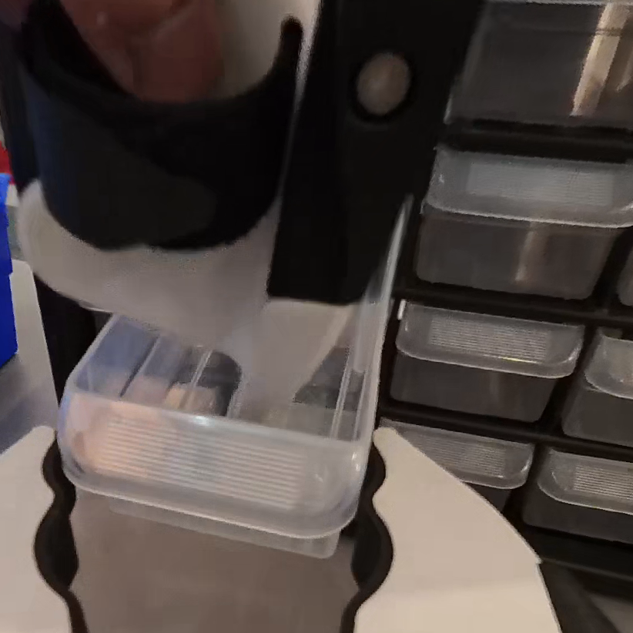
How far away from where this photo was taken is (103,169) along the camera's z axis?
0.287 feet

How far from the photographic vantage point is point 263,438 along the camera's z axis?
4.07 inches

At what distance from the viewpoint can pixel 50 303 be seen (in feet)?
0.757

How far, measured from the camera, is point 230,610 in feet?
0.714

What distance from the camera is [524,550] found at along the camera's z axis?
0.092m

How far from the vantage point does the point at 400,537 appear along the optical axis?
0.301ft

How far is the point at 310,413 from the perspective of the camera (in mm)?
135
